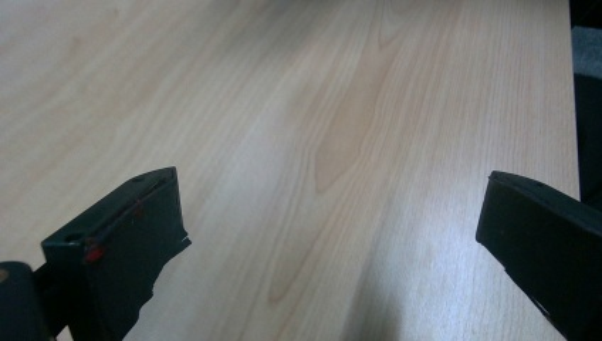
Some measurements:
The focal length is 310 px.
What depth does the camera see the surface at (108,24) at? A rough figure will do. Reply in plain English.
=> Seen from the camera, the surface at (108,24) lies at a depth of 25 cm.
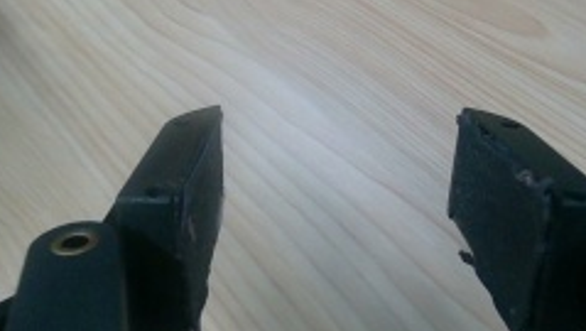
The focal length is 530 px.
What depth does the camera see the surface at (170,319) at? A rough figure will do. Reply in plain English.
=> Seen from the camera, the surface at (170,319) lies at a depth of 8 cm.
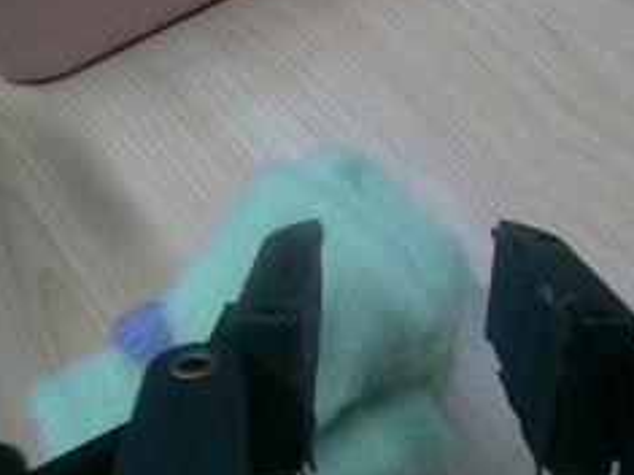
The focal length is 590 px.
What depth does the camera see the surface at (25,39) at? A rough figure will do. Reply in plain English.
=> Seen from the camera, the surface at (25,39) lies at a depth of 24 cm.
